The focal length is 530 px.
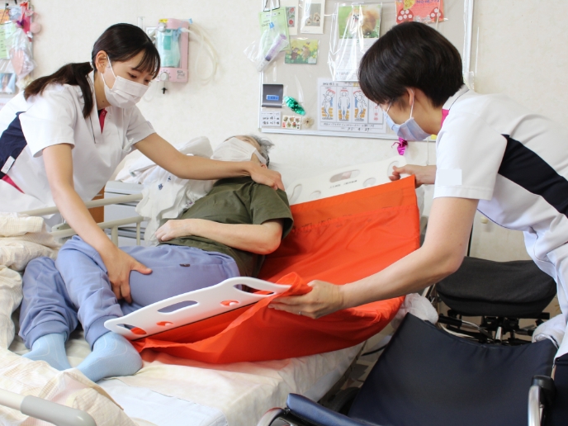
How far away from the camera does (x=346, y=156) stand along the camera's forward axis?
274 centimetres

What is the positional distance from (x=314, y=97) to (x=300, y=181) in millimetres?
622

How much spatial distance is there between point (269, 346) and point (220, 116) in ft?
6.37

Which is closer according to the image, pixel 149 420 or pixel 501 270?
pixel 149 420

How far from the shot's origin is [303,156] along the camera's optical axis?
2.82 metres

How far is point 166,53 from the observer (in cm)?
292

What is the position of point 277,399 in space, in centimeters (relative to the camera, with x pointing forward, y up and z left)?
(123, -43, 1)

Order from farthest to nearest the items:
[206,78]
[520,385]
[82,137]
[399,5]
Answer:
[206,78], [399,5], [82,137], [520,385]

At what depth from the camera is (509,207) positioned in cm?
108

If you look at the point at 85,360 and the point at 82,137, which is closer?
the point at 85,360

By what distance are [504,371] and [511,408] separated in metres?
0.14

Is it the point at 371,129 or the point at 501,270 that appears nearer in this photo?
the point at 501,270

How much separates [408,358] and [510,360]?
0.27m

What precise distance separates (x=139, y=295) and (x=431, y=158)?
1.63 m

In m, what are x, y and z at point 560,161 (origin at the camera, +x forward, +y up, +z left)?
(1.03, 0.10, -0.53)

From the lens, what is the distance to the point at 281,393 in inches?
49.4

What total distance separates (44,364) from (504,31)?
2.30m

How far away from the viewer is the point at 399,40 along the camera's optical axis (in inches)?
45.4

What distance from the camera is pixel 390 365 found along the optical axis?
1.52 meters

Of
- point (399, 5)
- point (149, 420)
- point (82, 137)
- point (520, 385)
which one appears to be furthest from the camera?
point (399, 5)

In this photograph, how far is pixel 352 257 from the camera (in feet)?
6.31

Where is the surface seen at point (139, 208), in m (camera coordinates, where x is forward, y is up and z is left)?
(2.20, 0.02, 0.60)

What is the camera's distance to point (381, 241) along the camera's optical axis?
6.35ft
